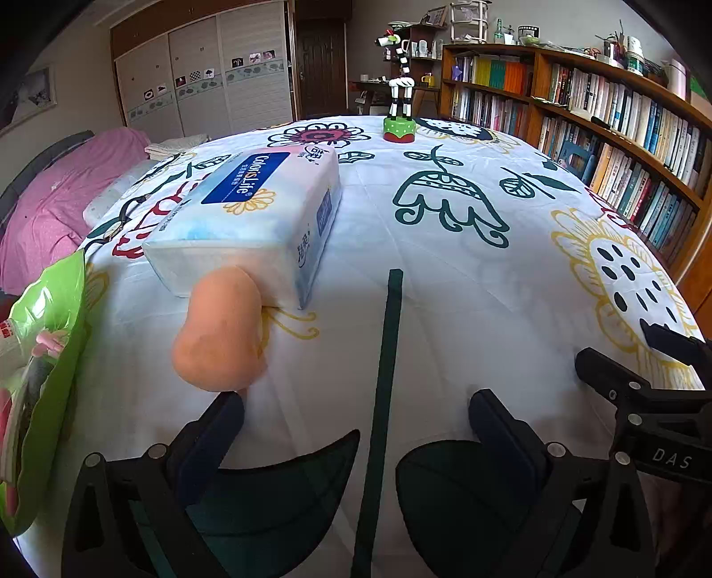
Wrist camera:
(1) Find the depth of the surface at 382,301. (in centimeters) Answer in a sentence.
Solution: The surface at 382,301 has a depth from the camera of 14.6 cm.
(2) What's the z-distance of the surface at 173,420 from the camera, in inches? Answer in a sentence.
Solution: Seen from the camera, the surface at 173,420 lies at a depth of 4.0 in.
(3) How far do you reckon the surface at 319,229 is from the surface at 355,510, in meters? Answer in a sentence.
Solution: In the real scene, the surface at 319,229 and the surface at 355,510 are separated by 0.143 m, point to point.
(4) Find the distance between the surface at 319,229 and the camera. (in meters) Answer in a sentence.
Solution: In camera coordinates, the surface at 319,229 has a depth of 0.154 m.
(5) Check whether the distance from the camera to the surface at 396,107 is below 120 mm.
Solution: no
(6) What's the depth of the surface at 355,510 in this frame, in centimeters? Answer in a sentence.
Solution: The surface at 355,510 has a depth from the camera of 8.4 cm.
